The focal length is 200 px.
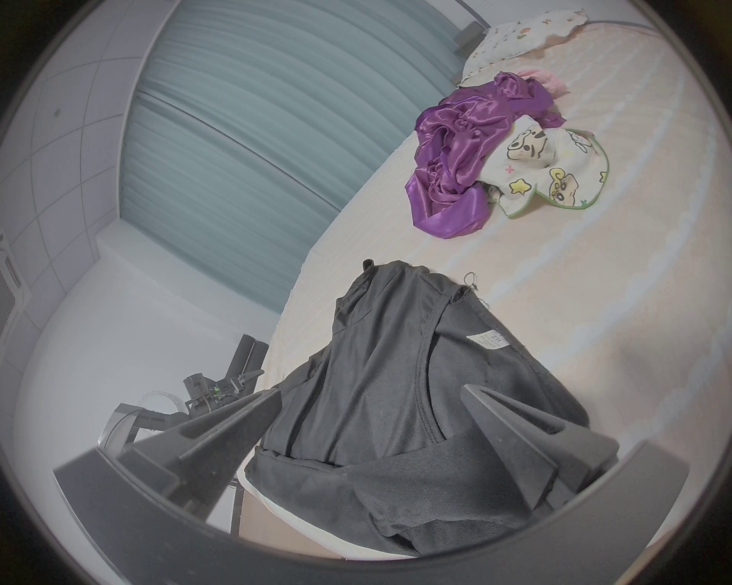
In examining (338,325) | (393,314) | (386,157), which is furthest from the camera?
(386,157)

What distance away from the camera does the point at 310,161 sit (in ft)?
4.294

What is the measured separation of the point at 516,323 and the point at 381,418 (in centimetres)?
15.6

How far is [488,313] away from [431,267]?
0.114 metres

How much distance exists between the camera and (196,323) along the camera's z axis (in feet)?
5.852

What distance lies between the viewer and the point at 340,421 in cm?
21.1

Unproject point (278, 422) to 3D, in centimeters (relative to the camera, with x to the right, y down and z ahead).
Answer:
(-19.4, 29.0, 37.0)

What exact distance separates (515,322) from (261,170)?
1845mm

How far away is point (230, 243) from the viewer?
177.5cm

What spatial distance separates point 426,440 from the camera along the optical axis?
0.135m

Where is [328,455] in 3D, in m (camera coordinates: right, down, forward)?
(-0.046, 0.203, 0.202)

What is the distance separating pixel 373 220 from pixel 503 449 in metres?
0.591

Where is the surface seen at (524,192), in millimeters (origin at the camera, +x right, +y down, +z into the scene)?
(155, -98, 146)

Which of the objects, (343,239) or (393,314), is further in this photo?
(343,239)

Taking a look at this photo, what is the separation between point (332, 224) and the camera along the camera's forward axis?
128.0cm

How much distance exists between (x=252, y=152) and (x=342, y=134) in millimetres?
723

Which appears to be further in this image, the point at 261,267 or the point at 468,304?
the point at 261,267

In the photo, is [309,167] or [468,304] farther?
[309,167]

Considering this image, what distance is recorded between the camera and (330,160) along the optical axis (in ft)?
4.289

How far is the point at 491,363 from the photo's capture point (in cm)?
13.2

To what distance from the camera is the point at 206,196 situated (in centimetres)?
142.3

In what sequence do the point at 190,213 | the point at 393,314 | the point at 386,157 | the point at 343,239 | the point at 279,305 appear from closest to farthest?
the point at 393,314, the point at 343,239, the point at 386,157, the point at 190,213, the point at 279,305

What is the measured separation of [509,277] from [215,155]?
206.9 centimetres
